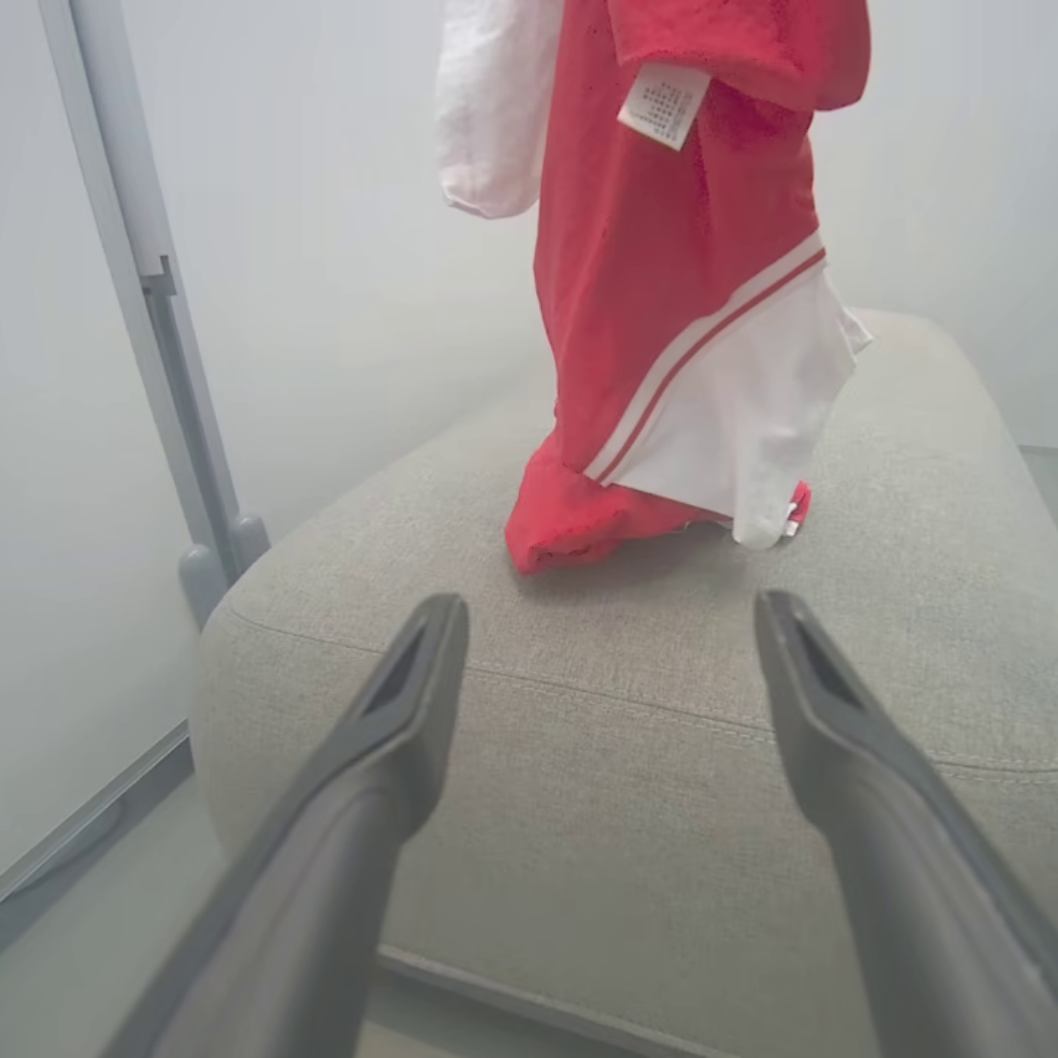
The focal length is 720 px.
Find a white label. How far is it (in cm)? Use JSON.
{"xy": [664, 93], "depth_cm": 24.4}
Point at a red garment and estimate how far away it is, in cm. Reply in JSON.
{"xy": [678, 229], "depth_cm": 28.7}
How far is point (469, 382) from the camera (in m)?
1.160
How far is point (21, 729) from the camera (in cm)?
54.5
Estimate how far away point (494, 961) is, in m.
0.399
